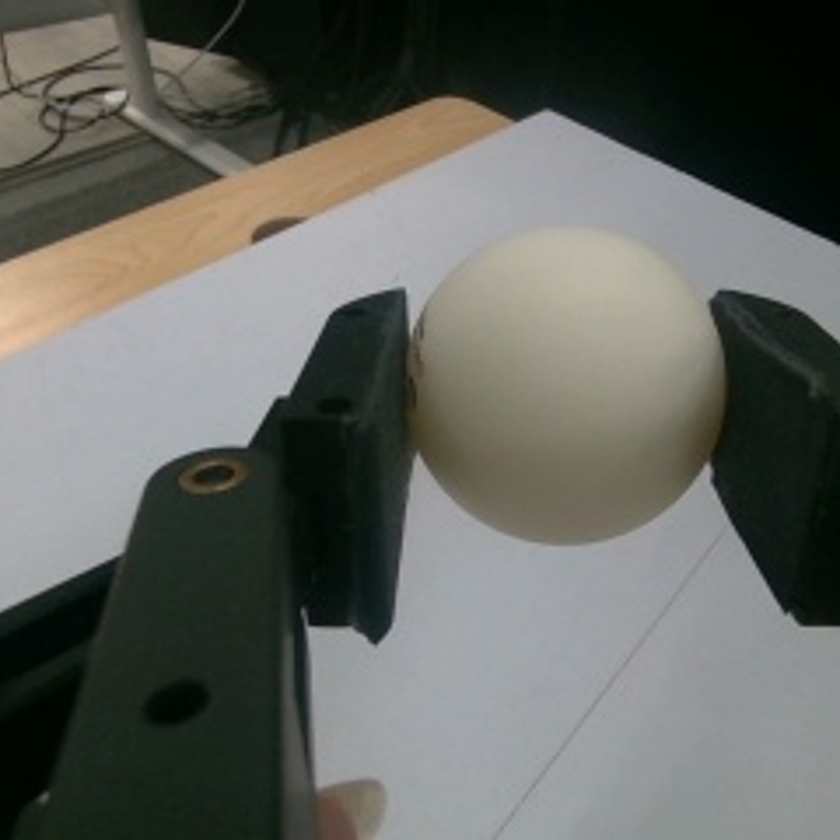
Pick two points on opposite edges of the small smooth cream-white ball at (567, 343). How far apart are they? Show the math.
Real size: about 4.5 cm
Opposite edges: (567, 229), (567, 544)
Size in pixels = 544 - 229 = 315 px
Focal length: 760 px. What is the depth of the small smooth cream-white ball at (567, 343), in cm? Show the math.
Depth = focal length * real size / size in pixels = 760 * 4.5 / 315 = 10.9 cm
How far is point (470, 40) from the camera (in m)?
1.53
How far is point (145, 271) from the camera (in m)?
0.44
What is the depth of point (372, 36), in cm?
169.8
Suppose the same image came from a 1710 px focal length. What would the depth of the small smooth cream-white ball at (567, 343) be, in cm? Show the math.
Depth = focal length * real size / size in pixels = 1710 * 4.5 / 315 = 24.4 cm
